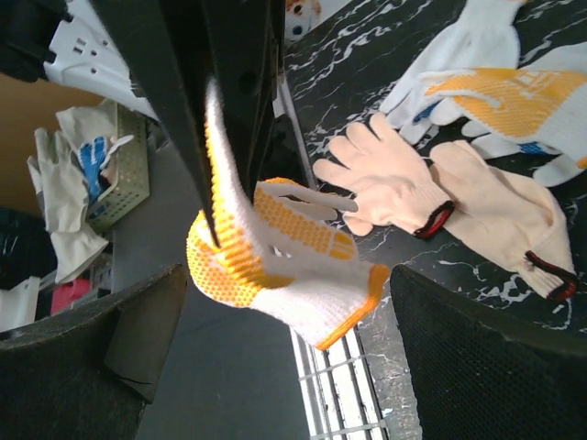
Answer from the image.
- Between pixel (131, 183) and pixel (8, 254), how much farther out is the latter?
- 1.779 m
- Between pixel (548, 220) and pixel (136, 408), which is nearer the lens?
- pixel (136, 408)
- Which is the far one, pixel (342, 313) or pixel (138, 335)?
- pixel (342, 313)
